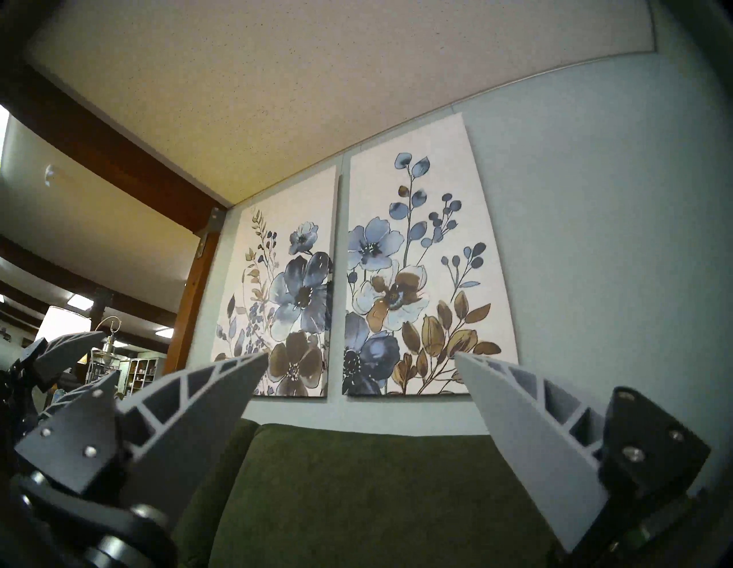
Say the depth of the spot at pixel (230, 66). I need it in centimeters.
~121.0 centimeters
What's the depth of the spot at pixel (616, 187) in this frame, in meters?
~0.808 meters
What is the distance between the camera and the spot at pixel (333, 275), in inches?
~50.8 inches
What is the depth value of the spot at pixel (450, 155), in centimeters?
~116.9 centimeters
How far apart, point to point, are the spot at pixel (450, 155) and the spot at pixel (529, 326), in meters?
~0.785 meters
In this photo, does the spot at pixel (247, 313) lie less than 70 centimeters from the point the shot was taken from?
Nope
